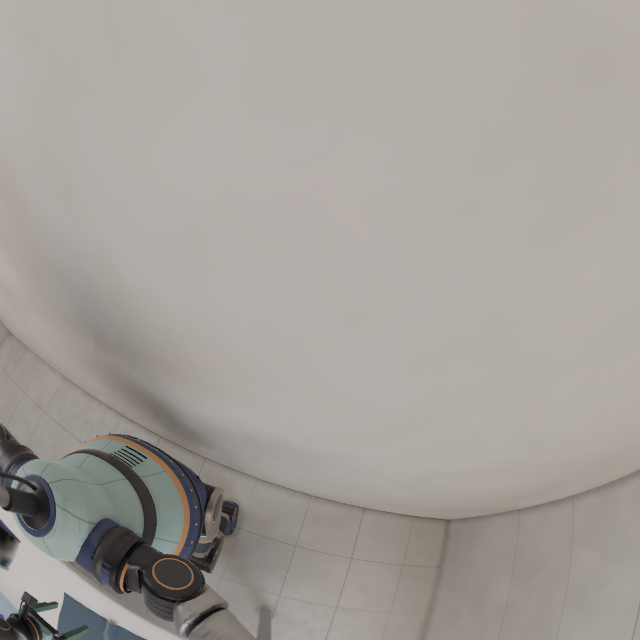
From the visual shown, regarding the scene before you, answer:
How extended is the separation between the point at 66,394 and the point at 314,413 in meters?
1.963

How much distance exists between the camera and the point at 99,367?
686 millimetres

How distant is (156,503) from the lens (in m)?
0.427

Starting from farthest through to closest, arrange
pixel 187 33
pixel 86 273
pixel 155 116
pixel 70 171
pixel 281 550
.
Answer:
pixel 281 550, pixel 86 273, pixel 70 171, pixel 155 116, pixel 187 33

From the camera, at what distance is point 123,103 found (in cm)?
13.0

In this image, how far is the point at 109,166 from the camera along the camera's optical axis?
17.4 centimetres

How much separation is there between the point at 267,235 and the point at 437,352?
0.173m

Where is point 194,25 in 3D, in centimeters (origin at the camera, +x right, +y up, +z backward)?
(-7.0, 16.5, -8.9)

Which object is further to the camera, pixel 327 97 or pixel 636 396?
pixel 636 396

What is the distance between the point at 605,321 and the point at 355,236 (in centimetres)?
22.3

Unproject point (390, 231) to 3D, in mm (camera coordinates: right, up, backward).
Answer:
(44, 55, -170)

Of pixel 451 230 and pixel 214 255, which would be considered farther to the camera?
pixel 214 255

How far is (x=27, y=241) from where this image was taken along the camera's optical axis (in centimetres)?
30.0

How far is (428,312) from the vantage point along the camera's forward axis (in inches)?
8.28

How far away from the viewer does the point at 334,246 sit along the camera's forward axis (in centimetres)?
19.0

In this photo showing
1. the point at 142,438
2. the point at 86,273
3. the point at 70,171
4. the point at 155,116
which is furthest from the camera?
the point at 142,438

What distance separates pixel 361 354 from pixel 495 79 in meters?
0.243

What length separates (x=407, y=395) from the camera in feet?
1.013

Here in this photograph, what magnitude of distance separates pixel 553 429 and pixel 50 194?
722 millimetres

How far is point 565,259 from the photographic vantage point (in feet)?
0.456

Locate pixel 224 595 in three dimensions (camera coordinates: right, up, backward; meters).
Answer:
(-0.471, -1.359, -0.901)

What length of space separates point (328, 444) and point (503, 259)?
46.7 cm

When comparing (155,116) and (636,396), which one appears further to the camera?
(636,396)
